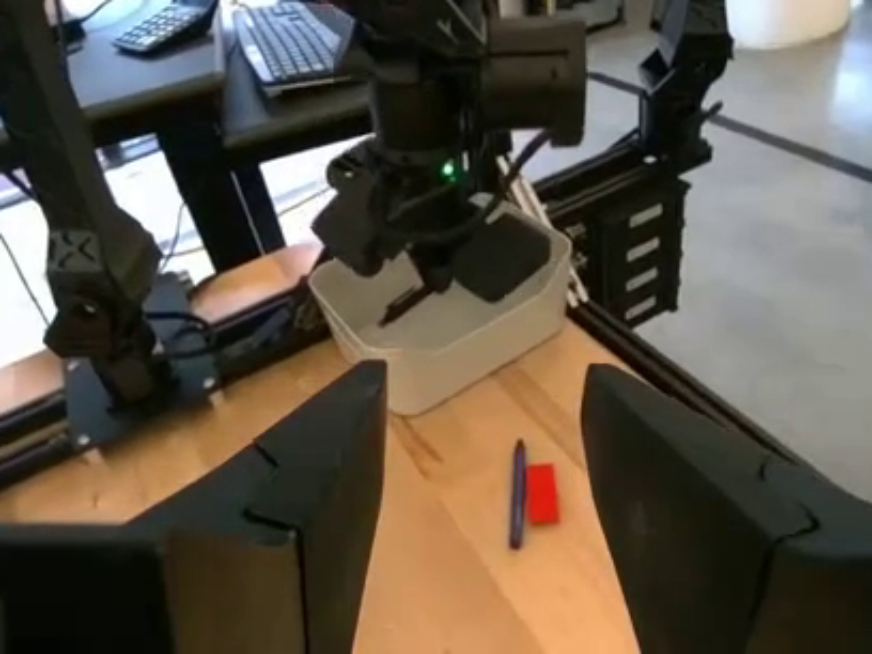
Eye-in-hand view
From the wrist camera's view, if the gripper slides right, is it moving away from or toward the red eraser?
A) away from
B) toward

B

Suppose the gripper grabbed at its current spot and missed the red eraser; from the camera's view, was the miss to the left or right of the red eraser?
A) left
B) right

A

